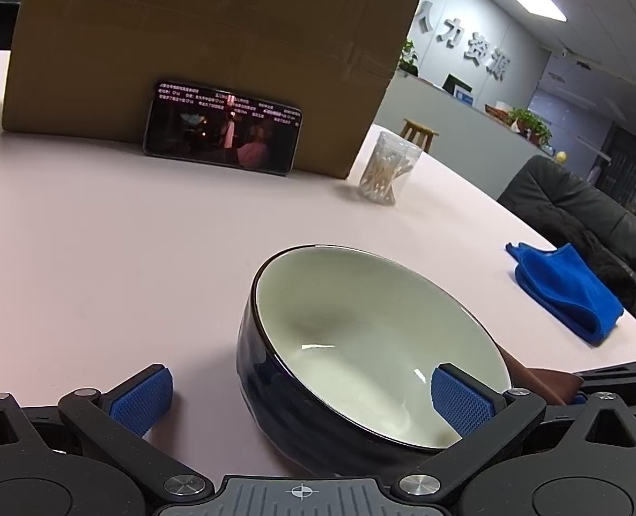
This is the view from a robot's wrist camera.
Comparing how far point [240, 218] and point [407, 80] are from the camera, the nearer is point [240, 218].
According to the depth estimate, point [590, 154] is 4.6 m from the camera.
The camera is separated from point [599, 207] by 1.4 m.
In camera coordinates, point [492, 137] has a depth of 2.9 m.
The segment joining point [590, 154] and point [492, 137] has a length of 3.0 m.
